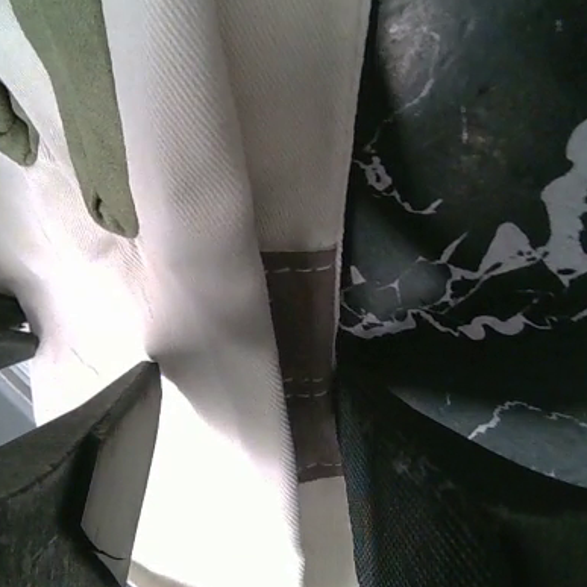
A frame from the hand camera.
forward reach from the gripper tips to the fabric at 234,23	7 millimeters.
